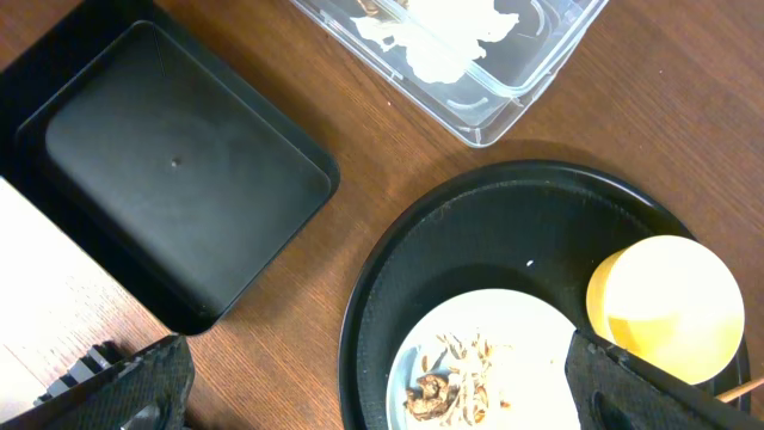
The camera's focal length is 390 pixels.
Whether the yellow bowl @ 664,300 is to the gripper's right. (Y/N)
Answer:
Y
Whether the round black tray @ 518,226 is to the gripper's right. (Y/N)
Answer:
Y
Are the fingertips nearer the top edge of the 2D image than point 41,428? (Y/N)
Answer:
Y
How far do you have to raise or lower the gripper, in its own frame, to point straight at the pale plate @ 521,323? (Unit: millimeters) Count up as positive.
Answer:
-166
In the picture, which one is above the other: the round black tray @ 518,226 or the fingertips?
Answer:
the round black tray @ 518,226
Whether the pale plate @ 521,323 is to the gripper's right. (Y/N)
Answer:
Y
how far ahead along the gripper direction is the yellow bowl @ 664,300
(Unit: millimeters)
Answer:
213
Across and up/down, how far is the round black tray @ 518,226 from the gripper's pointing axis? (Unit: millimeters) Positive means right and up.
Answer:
(128, -97)
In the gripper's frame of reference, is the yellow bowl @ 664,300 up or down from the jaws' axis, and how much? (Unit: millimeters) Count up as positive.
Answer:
-153
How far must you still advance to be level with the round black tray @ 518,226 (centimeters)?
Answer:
25.3
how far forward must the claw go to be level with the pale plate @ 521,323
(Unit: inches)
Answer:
7.8
